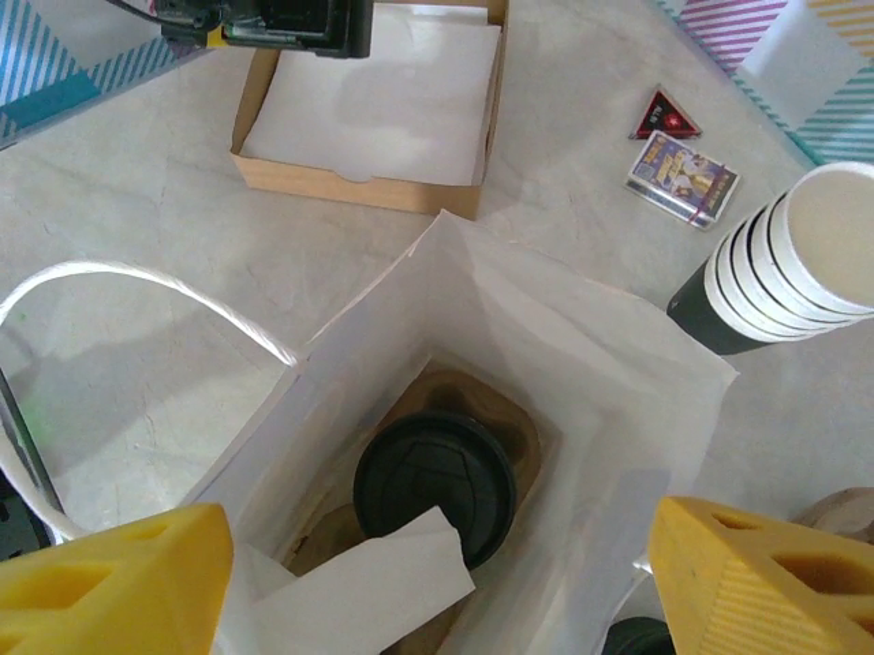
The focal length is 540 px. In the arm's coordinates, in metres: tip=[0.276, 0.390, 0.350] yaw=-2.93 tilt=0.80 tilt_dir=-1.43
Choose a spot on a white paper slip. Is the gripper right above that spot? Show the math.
White paper slip: at (369, 580)
Where the gripper would land: (413, 522)
Offset right in the image ~ -0.020 m
Offset up in the image ~ -0.024 m
Image right, in the arm's axes = (cos(yaw), sin(yaw)) = (cos(-2.93), sin(-2.93)) = (-0.978, -0.210)
Image up, in the arm's axes = (-sin(yaw), cos(yaw)) = (0.210, -0.978)
Move = offset right * image right + offset up * image up = -0.020 * (-0.978, -0.210) + (-0.024) * (0.210, -0.978) = (0.015, 0.028) m
New position = tip + move = (0.276, 0.390) + (0.015, 0.028) = (0.291, 0.418) m
Distance to move = sqrt(0.015**2 + 0.028**2) = 0.032 m
Lined up (within 0.02 m)? 0.032 >= 0.02, so no
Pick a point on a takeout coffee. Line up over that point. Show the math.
Takeout coffee: at (436, 486)
Where the gripper would land: (413, 522)
Offset right in the image ~ 0.012 m
Offset up in the image ~ 0.018 m
Image right, in the arm's axes = (cos(yaw), sin(yaw)) = (cos(-2.93), sin(-2.93)) = (-0.978, -0.210)
Image up, in the arm's axes = (-sin(yaw), cos(yaw)) = (0.210, -0.978)
Move = offset right * image right + offset up * image up = 0.012 * (-0.978, -0.210) + 0.018 * (0.210, -0.978) = (-0.008, -0.020) m
New position = tip + move = (0.276, 0.390) + (-0.008, -0.020) = (0.268, 0.370) m
Distance to move = sqrt((-0.008)**2 + (-0.020)**2) = 0.022 m
Already lined up (within 0.02 m)? 0.022 >= 0.02, so no
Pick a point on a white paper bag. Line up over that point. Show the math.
White paper bag: at (601, 395)
Where the gripper would land: (413, 522)
Offset right in the image ~ 0.088 m
Offset up in the image ~ 0.057 m
Image right, in the arm's axes = (cos(yaw), sin(yaw)) = (cos(-2.93), sin(-2.93)) = (-0.978, -0.210)
Image up, in the arm's axes = (-sin(yaw), cos(yaw)) = (0.210, -0.978)
Move = offset right * image right + offset up * image up = 0.088 * (-0.978, -0.210) + 0.057 * (0.210, -0.978) = (-0.074, -0.074) m
New position = tip + move = (0.276, 0.390) + (-0.074, -0.074) = (0.202, 0.316) m
Distance to move = sqrt((-0.074)**2 + (-0.074)**2) = 0.105 m
Already lined up (within 0.02 m)? 0.105 >= 0.02, so no
